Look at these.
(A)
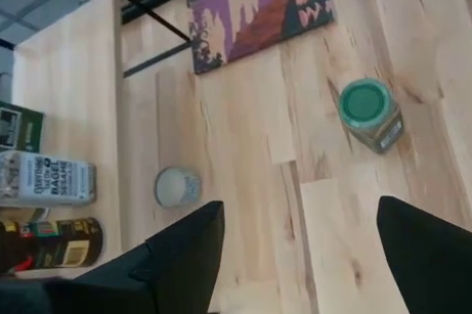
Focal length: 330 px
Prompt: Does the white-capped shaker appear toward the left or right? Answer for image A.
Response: left

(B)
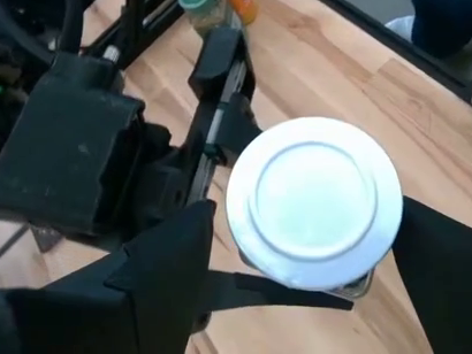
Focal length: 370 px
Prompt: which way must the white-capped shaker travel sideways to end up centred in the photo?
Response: left

